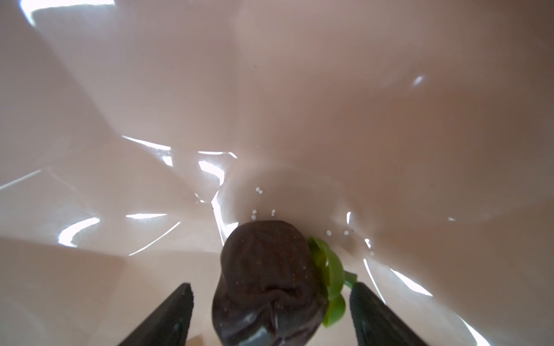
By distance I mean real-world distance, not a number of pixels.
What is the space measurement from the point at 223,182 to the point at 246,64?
55 millimetres

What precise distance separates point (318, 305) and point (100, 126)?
0.373 feet

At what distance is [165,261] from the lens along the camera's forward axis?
11.7 cm

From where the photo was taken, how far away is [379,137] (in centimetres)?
7.9

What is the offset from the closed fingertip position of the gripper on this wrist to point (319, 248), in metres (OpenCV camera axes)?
(0.026, -0.019, 0.004)

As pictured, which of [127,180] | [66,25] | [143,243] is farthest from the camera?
[143,243]

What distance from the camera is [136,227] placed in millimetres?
103

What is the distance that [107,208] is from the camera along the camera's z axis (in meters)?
0.092

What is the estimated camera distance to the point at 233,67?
67 mm

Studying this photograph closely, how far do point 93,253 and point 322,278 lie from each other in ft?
0.378

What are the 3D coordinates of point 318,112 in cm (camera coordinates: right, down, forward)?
(1.9, -2.6, 7.6)

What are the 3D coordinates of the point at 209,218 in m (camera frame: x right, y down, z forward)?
(-0.036, 0.019, 0.114)

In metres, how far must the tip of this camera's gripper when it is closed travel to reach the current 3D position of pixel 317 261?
0.028

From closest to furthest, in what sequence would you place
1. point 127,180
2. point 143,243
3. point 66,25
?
point 66,25 → point 127,180 → point 143,243

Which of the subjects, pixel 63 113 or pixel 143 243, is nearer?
pixel 63 113

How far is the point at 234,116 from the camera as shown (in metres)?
0.077

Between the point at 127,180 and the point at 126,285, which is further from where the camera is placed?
the point at 126,285

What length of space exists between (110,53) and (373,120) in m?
0.097

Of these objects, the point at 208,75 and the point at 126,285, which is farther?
the point at 126,285

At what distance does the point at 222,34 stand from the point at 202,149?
0.043 metres

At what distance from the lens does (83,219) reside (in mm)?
90

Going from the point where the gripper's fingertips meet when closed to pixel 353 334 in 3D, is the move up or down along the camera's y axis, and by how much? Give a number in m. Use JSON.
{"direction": "down", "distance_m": 0.035}

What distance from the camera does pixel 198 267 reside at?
124 mm

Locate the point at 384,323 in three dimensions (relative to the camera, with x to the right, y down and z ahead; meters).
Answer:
(0.039, 0.045, 0.067)

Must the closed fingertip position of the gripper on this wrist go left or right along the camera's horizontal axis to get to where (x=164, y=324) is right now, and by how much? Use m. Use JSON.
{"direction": "left", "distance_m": 0.037}

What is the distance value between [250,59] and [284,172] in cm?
4.8

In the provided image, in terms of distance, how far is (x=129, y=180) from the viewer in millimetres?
89
